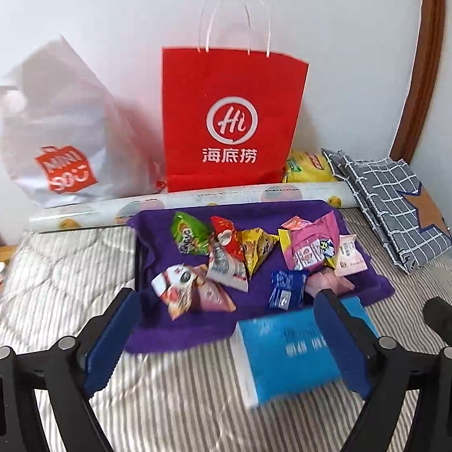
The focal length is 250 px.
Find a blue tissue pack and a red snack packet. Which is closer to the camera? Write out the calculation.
Blue tissue pack: pixel (282, 355), depth: about 20.5 cm
Red snack packet: pixel (225, 230), depth: about 32.3 cm
Comparison: 20.5 < 32.3
Closer to the camera: blue tissue pack
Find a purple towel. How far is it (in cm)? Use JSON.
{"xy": [155, 335], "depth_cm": 23.3}
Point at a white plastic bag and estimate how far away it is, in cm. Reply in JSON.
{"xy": [69, 147], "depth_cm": 30.2}
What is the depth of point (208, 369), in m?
0.242
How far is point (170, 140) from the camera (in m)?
0.386
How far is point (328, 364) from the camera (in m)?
0.199
